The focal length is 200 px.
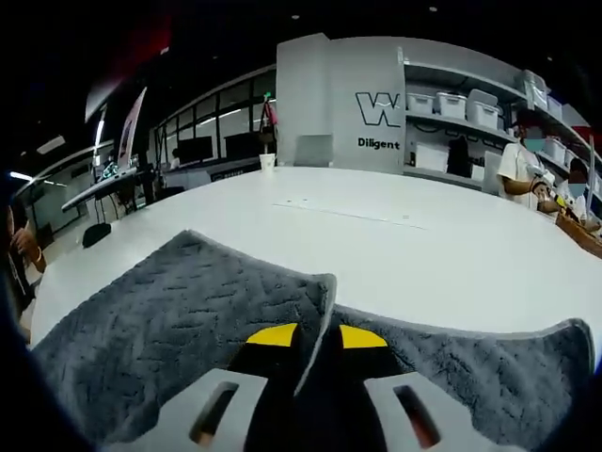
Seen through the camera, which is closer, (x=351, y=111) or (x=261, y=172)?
(x=261, y=172)

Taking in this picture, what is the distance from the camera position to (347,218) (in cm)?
31.4

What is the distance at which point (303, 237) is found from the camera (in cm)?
25.6

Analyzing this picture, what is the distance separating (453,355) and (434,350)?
0.052ft

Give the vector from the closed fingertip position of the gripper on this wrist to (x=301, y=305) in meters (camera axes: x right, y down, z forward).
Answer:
(-0.019, -0.005, 0.010)

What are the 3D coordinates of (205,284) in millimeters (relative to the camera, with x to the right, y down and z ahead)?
(-94, 44, 154)

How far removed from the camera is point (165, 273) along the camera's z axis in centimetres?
16.3

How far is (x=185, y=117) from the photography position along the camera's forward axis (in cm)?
373.0

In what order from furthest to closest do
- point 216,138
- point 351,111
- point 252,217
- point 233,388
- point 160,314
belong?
point 216,138 → point 351,111 → point 252,217 → point 160,314 → point 233,388

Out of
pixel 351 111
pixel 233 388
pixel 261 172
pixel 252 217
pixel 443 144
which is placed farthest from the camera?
pixel 351 111

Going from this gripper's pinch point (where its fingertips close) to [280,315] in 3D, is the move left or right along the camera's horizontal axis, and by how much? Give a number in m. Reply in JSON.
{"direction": "left", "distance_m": 0.033}

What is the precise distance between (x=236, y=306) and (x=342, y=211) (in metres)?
0.256

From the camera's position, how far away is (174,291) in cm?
14.2

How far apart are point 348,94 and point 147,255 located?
2.668 m

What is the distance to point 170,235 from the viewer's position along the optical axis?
268 millimetres

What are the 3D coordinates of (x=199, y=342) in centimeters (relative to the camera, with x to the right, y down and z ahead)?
(-7.4, 7.0, 10.2)

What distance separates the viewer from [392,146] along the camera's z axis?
6.986 ft

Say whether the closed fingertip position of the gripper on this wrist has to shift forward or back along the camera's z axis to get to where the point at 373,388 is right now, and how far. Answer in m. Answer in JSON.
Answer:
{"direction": "back", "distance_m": 0.076}

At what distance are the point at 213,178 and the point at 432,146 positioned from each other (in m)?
2.344

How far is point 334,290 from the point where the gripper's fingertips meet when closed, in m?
0.030

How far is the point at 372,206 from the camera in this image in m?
0.375

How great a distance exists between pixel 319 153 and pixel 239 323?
2307 millimetres

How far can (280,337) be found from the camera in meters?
0.090

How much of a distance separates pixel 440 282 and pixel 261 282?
168 mm

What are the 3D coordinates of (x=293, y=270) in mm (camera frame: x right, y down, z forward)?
(-16, 32, 179)

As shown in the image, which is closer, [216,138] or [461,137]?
[461,137]
